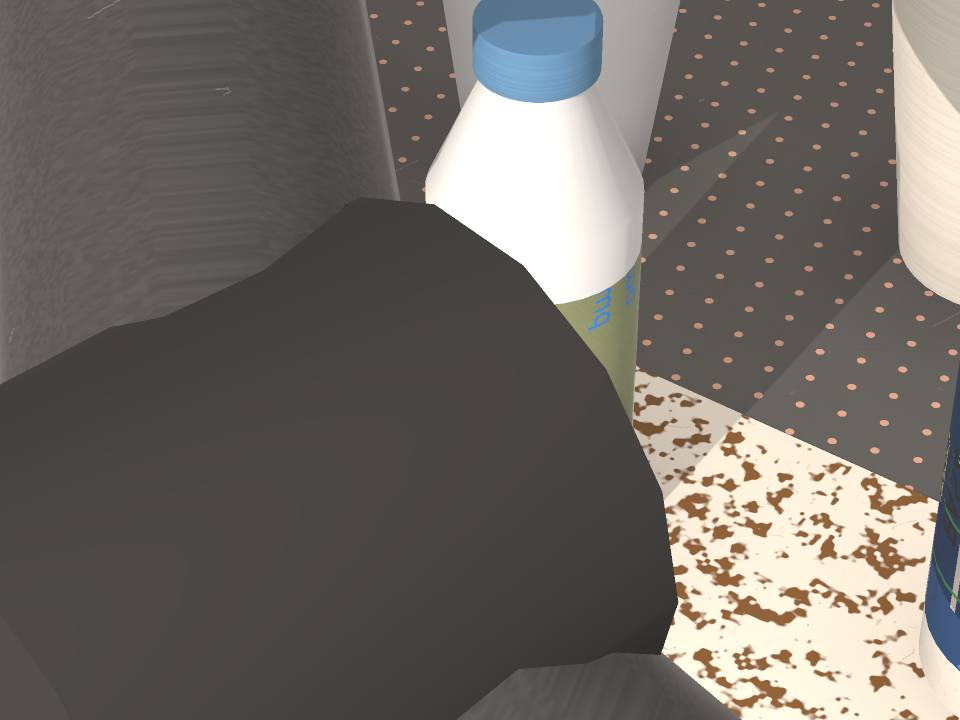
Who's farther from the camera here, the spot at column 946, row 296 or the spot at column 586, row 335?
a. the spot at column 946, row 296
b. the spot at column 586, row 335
a.

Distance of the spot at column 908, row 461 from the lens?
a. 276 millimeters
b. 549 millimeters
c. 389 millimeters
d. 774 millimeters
d.

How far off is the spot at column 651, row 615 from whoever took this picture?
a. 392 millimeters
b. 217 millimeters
a.

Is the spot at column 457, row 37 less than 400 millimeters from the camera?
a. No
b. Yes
a.

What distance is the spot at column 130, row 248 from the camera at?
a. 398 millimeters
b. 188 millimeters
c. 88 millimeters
a.

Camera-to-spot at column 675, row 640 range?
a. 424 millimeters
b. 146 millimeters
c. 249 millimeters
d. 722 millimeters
d.

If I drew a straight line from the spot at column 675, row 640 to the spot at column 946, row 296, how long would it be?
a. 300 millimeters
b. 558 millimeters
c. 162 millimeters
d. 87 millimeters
c.

